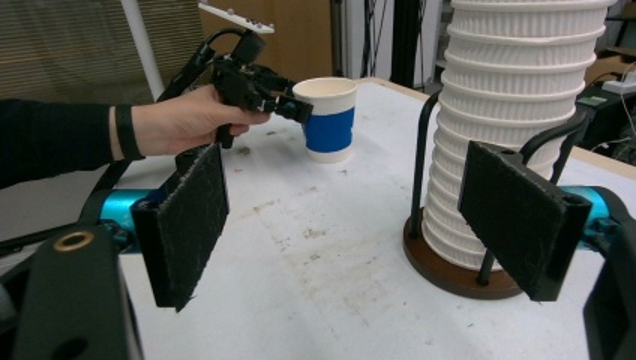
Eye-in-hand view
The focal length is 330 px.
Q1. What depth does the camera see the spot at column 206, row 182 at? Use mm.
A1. 92mm.

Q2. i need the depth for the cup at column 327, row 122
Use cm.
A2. 39.2cm.

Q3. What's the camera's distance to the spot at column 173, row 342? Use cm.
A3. 22.2cm.

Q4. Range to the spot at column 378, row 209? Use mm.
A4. 334mm.

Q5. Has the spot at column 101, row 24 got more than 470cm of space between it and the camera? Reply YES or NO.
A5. NO.

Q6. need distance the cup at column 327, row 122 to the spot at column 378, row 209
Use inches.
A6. 4.9in.

